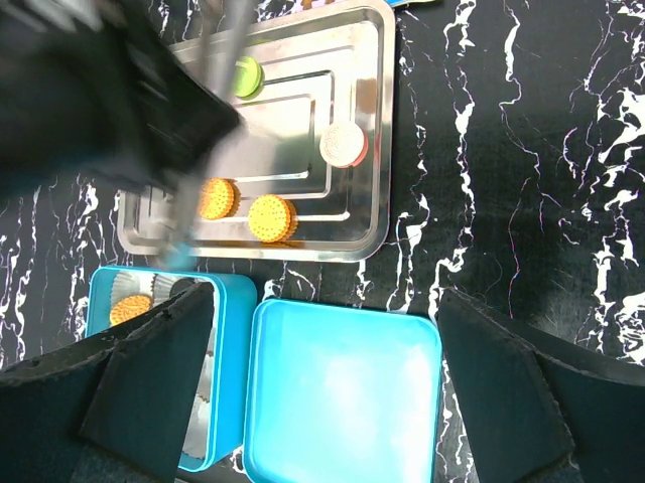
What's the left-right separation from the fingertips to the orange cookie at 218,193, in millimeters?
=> 115 millimeters left
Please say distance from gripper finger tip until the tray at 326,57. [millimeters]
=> 331 millimeters
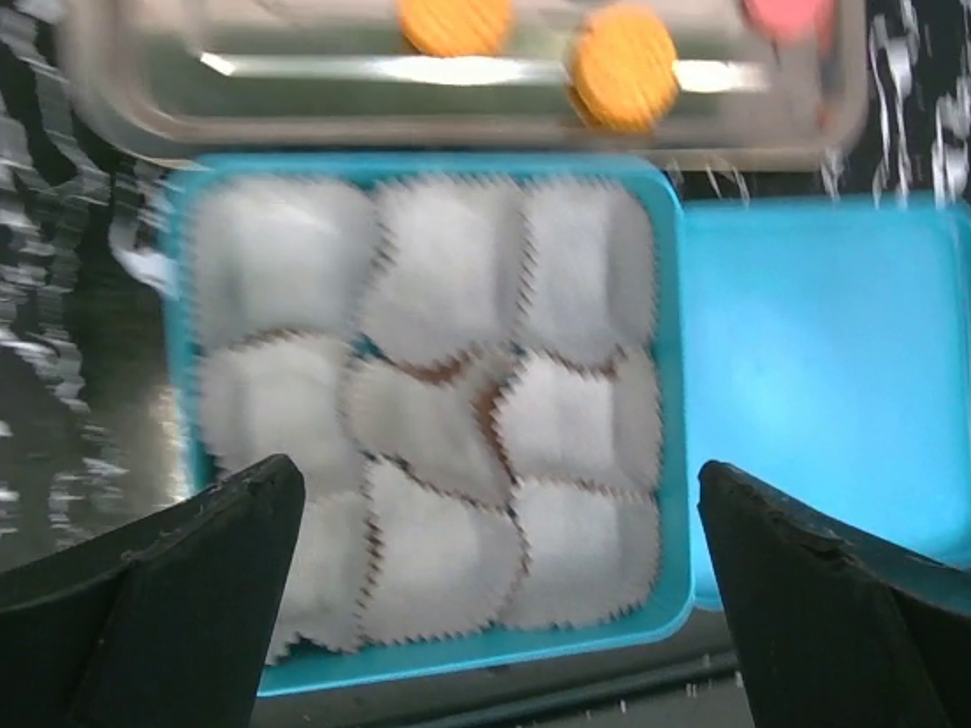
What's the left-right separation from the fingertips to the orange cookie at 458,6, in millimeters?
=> 22 millimeters left
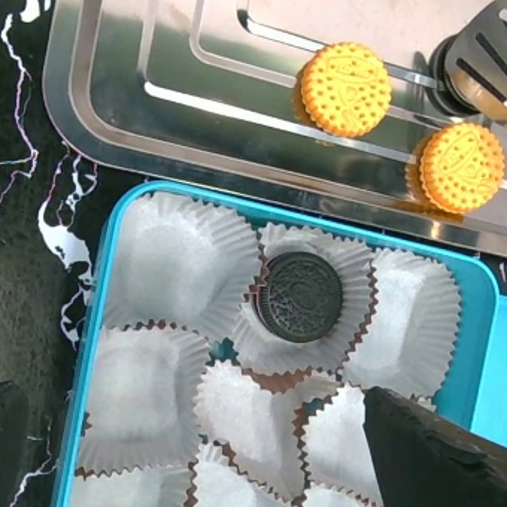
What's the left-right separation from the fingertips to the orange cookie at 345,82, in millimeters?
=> 71 millimeters right
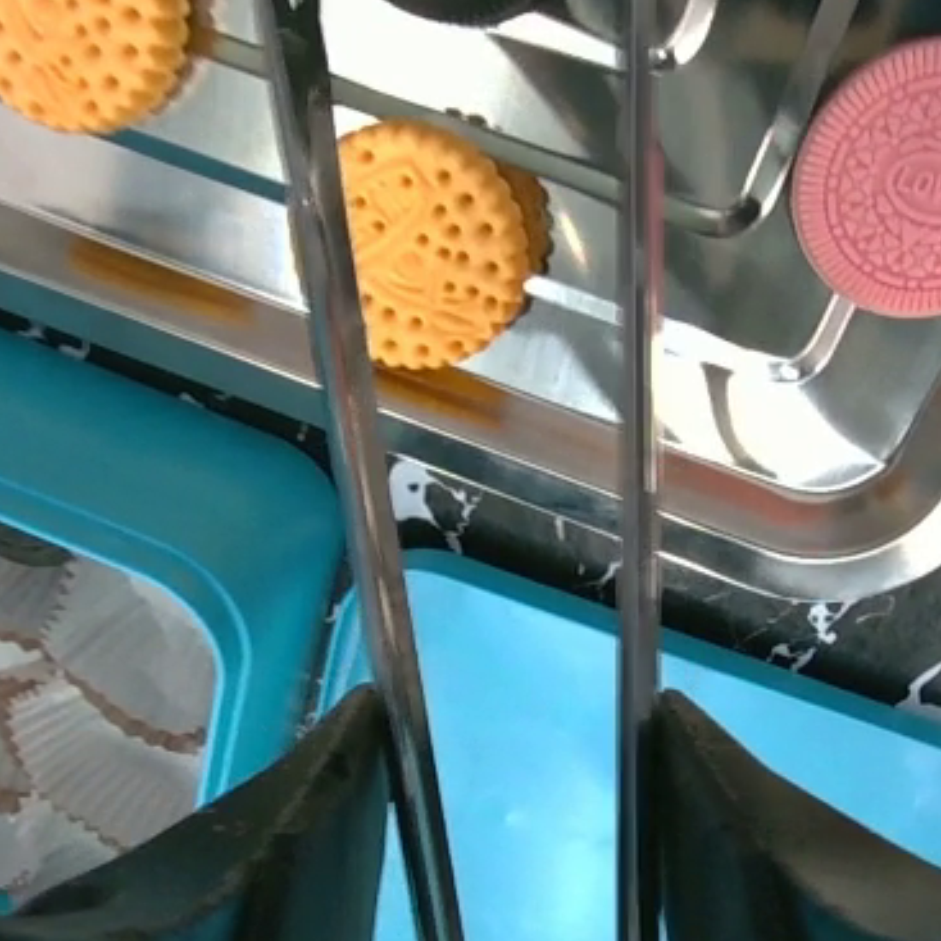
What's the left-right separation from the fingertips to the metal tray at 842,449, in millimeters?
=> 66 millimeters right
